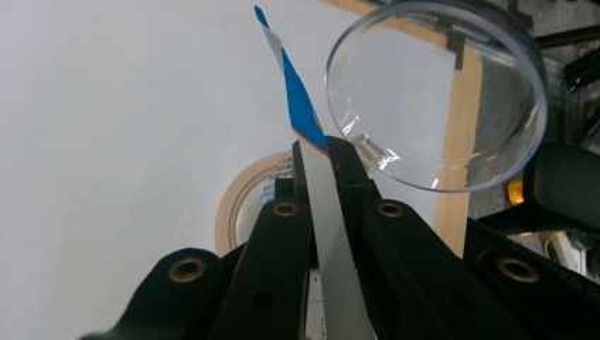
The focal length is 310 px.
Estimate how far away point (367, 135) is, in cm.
14.3
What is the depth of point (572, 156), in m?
0.353
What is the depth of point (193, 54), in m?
0.263
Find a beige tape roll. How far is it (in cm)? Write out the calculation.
Location: (261, 169)
Endpoints: (215, 246), (266, 156)
Span in the image = √((266 - 215)² + (246 - 156)²) = 103 px
True span ≈ 4.9 cm
Distance from the camera = focal length · true span / span in the image = 310 · 4.9 / 103 = 14.7 cm
